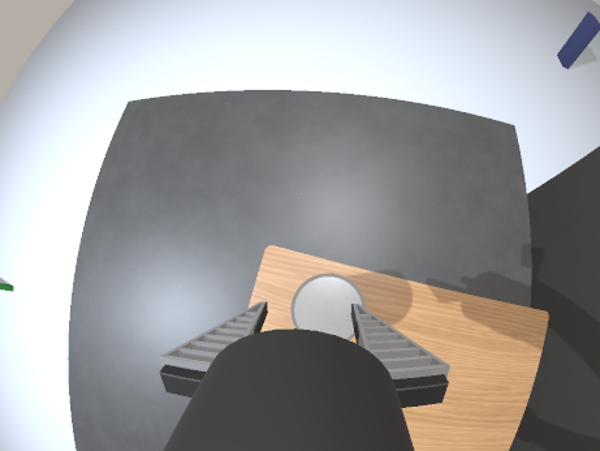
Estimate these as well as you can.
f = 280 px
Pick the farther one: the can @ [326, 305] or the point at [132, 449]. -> the point at [132, 449]
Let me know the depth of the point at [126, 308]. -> roughly 39.8 cm
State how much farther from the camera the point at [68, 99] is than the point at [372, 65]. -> roughly 29.8 cm
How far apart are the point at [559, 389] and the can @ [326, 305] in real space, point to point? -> roughly 67.3 cm
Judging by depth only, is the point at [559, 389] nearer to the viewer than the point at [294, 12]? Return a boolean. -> true
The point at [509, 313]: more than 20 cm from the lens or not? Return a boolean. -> true
